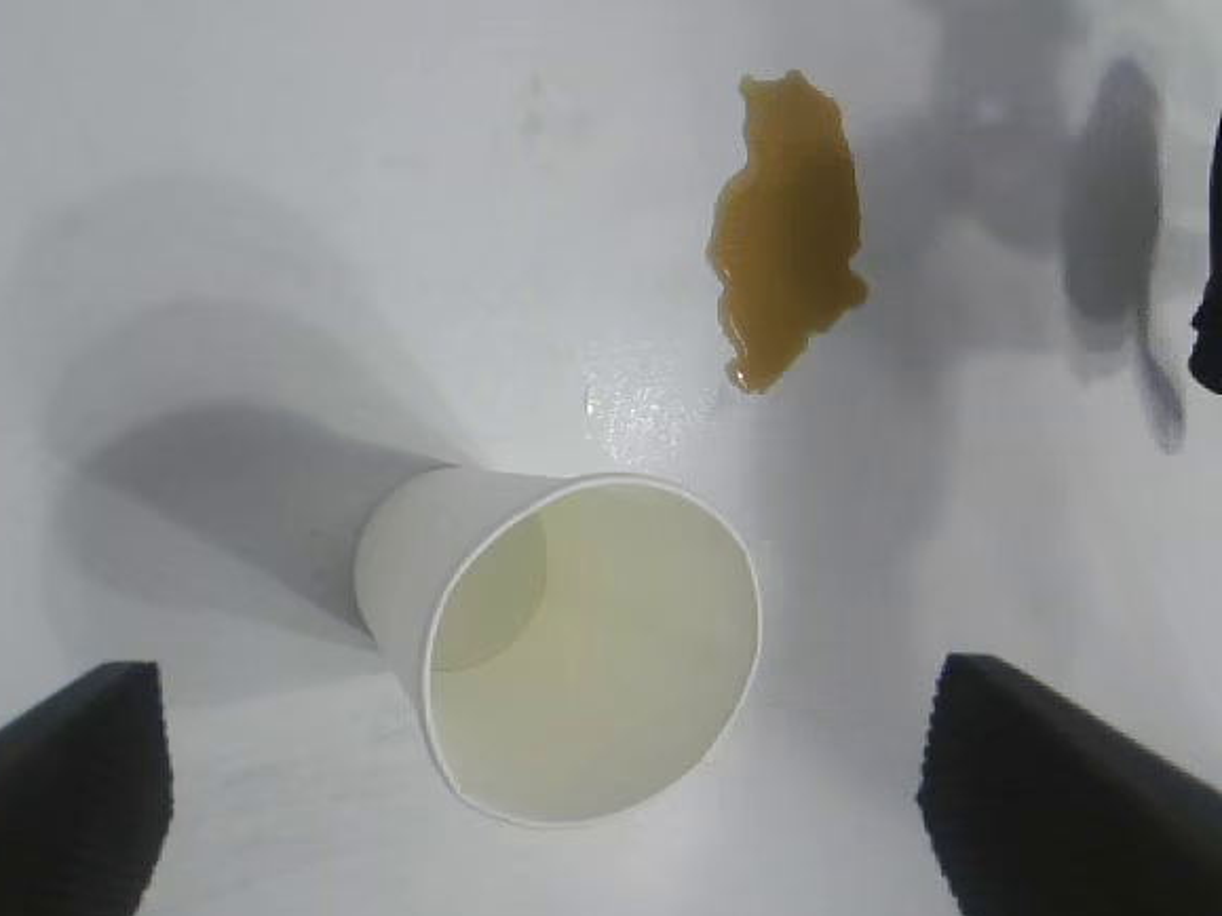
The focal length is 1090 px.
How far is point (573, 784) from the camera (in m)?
0.212
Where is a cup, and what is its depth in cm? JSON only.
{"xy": [568, 623], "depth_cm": 26.7}
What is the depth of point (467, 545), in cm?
18.3
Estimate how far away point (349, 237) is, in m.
0.242
